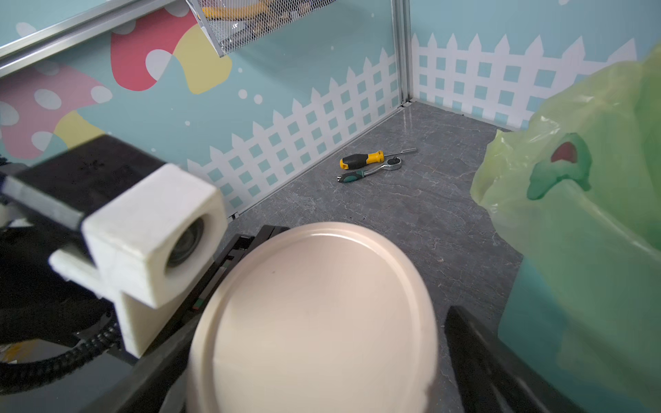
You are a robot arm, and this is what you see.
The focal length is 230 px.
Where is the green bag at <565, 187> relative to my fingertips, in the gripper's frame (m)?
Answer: 0.113 m right, 0.044 m up and 0.039 m forward.
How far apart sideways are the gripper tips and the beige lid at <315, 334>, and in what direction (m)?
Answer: 0.004 m left.
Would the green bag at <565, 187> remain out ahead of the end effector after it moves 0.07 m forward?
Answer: No.
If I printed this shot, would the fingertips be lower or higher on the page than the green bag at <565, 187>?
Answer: Lower.
